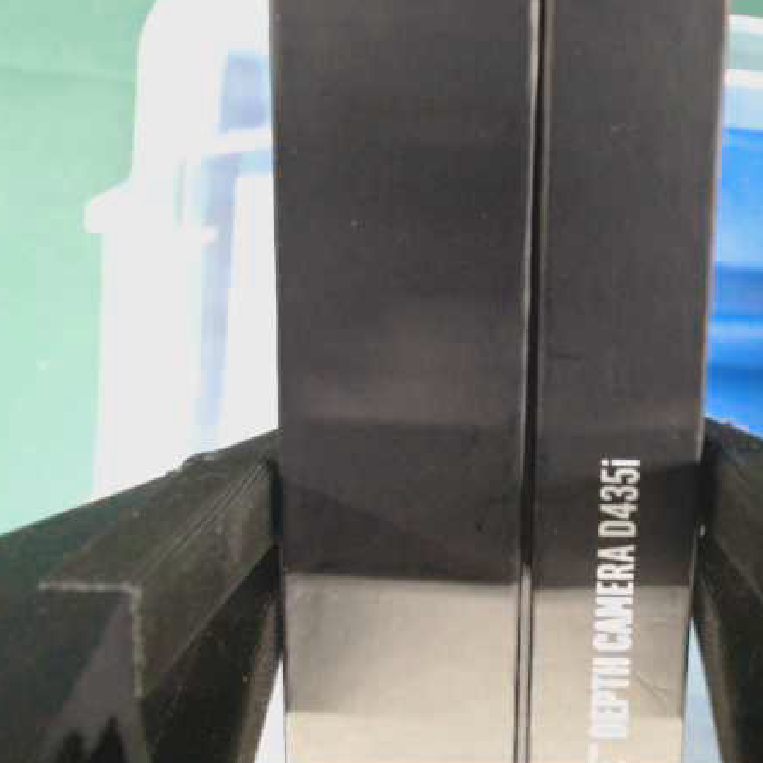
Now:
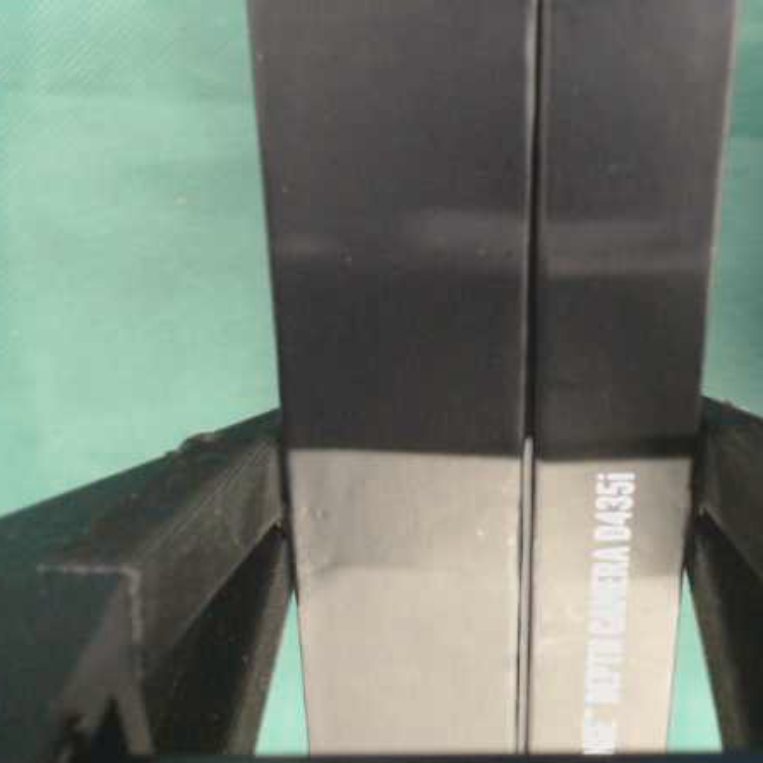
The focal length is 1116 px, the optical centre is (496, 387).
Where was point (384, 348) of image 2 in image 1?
out of view
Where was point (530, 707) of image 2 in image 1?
out of view
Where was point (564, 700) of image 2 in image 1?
out of view
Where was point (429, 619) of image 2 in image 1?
out of view
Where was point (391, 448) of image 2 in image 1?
out of view
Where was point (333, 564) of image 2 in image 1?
out of view
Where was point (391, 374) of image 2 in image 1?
out of view
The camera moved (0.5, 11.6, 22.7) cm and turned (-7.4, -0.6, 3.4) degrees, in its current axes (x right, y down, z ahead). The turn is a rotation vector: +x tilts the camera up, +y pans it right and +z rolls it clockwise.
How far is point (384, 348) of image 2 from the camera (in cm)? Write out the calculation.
Same point in image 1: out of view, so can't triangulate
Depth ≈ 12.8 cm
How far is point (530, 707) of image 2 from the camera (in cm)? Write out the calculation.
Same point in image 1: out of view, so can't triangulate
Depth ≈ 14.5 cm
